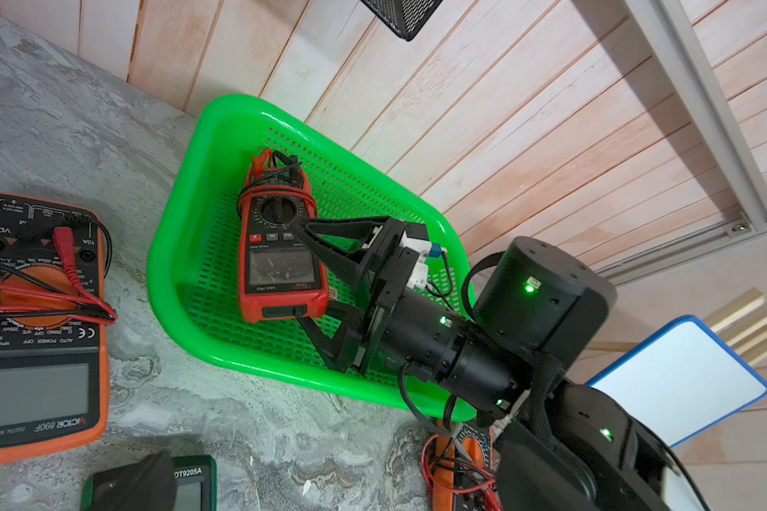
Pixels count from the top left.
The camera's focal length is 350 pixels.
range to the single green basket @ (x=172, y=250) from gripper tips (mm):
208
